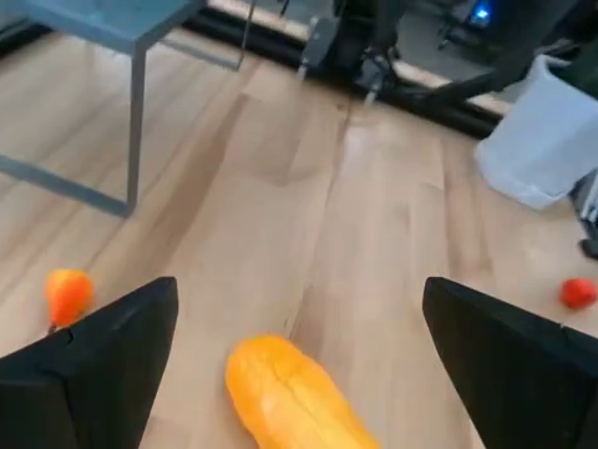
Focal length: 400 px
How far back is pixel (212, 187) relative to pixel (99, 352), as seen by the camera?
=> About 31.6 centimeters
Which of these is closer to the viewer: pixel (563, 281) or pixel (107, 283)?
=> Pixel (107, 283)
What's the camera's distance to pixel (467, 29)?
=> About 347.9 centimeters
Range to pixel (375, 420)?
=> About 27.8 centimeters
how far away is pixel (213, 170) from the camera in this shot
=> About 39.7 centimeters
